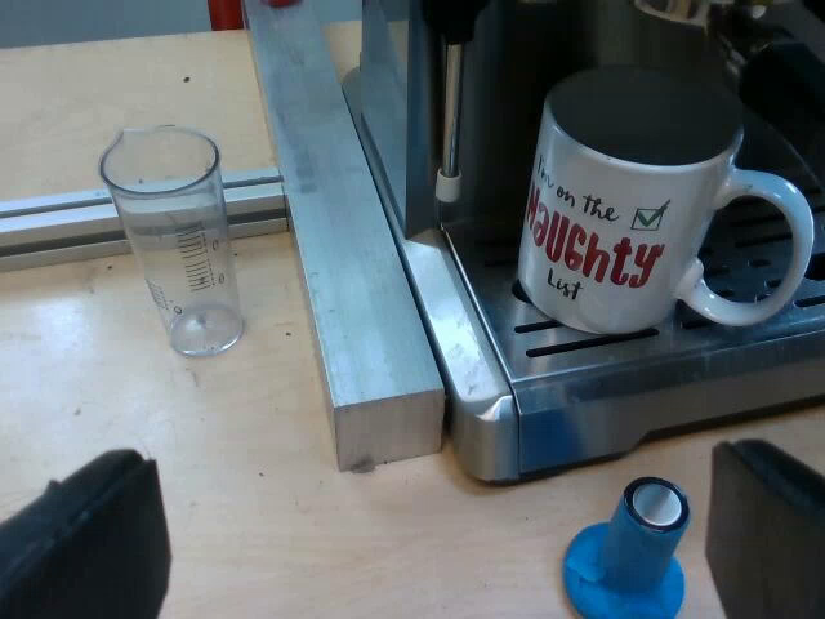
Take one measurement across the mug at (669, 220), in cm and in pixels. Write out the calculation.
True size ≈ 10.9 cm
Opposite edges: (652, 324), (694, 81)
Size in pixels = √((694 - 652)² + (324 - 81)²) = 247 px
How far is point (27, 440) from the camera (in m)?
0.39
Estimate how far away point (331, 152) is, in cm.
47.1
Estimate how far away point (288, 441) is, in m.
0.39
